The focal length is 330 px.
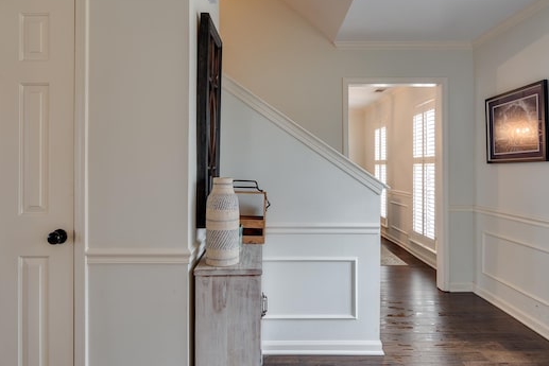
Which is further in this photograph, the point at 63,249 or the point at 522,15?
the point at 522,15

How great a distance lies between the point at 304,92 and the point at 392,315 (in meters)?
2.19

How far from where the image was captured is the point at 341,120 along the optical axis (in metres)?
3.26

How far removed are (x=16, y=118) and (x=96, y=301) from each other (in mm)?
936

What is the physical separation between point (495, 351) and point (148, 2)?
303 centimetres

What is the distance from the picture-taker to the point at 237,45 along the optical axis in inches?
126

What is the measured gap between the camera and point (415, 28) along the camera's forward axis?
2916mm

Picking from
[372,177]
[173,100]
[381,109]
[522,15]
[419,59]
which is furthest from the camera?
[381,109]

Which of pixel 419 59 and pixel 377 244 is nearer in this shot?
pixel 377 244

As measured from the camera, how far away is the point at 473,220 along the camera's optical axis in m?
3.37

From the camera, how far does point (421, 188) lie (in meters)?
4.67

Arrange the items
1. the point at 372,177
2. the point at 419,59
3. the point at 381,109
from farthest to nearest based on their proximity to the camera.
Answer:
the point at 381,109 → the point at 419,59 → the point at 372,177

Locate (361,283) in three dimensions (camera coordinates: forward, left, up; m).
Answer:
(2.21, -0.58, -0.67)

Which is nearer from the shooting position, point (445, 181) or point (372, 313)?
point (372, 313)

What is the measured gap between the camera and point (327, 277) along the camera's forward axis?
2230 millimetres

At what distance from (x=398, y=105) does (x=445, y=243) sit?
2.75 metres

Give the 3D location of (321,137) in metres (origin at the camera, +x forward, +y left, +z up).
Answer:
(3.27, -0.47, 0.46)

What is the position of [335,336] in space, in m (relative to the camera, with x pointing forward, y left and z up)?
(2.25, -0.41, -1.03)

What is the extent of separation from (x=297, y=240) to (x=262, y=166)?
56 centimetres

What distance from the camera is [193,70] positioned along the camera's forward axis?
1.57 m

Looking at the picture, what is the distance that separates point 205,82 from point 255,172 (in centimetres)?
74

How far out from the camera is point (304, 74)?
324cm

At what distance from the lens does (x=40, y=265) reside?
1.52m
